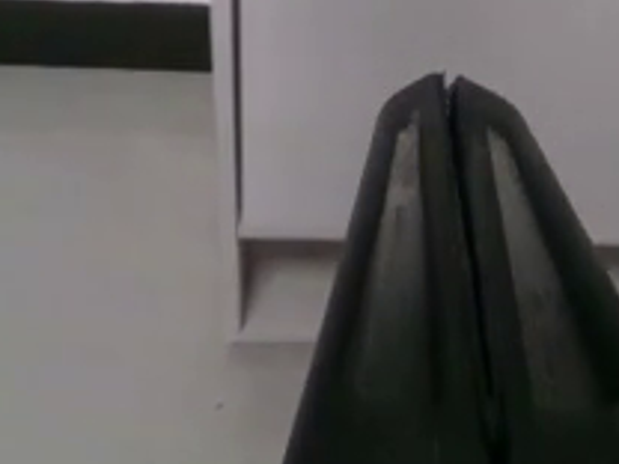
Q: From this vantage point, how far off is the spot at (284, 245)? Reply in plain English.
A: In this image, the depth of the spot at (284, 245) is roughly 69.4 cm.
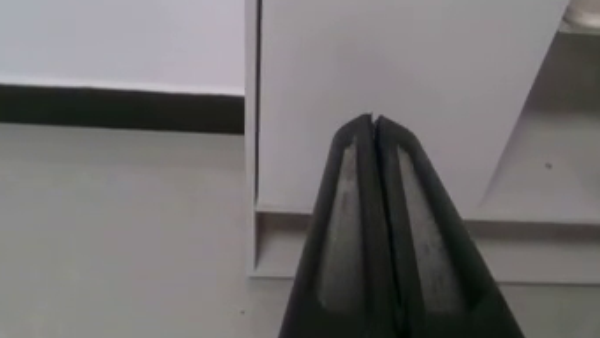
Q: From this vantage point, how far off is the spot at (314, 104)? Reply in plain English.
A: In this image, the depth of the spot at (314, 104) is roughly 51.8 cm.
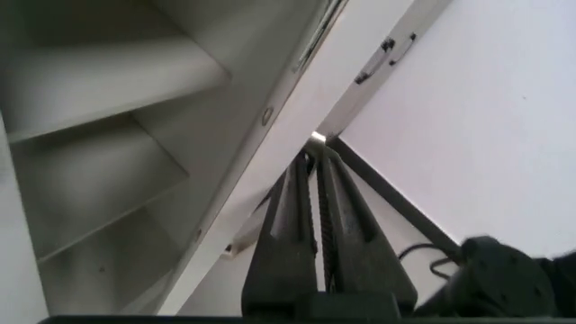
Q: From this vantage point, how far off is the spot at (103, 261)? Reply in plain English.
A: In this image, the depth of the spot at (103, 261) is roughly 60.4 cm.
